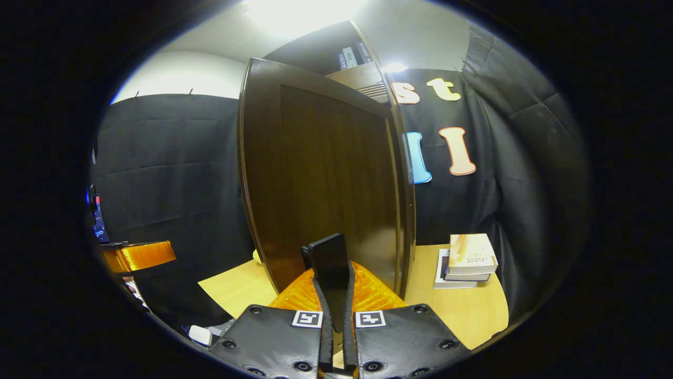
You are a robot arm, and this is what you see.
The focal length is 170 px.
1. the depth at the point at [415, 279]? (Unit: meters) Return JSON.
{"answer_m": 0.515}
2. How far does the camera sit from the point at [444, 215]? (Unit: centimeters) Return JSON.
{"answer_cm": 79.5}
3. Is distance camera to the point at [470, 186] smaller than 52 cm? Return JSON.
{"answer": false}
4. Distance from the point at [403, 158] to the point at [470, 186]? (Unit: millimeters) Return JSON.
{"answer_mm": 763}
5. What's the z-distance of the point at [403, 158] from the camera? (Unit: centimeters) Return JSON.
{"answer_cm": 29.1}
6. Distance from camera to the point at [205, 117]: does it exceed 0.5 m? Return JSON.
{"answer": true}
